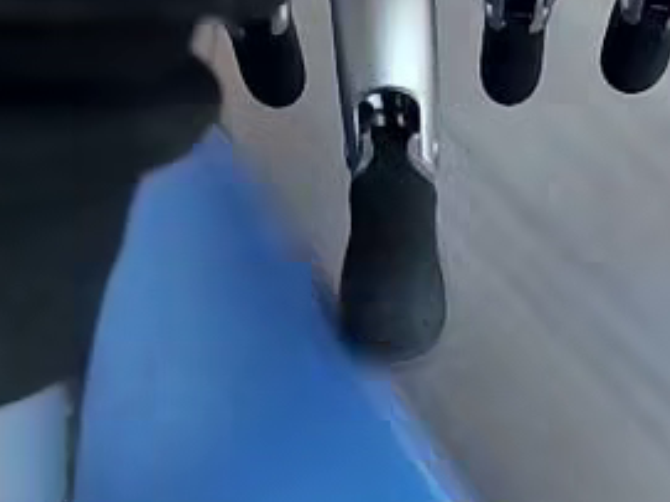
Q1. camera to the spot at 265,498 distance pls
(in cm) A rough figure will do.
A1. 12

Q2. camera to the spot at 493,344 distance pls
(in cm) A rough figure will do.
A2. 27

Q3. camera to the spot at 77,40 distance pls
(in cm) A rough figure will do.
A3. 5

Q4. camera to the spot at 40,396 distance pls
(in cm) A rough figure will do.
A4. 6

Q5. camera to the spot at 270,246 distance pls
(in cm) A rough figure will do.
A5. 13

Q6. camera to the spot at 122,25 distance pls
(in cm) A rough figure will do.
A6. 5

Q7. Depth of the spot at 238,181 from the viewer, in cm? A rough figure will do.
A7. 14

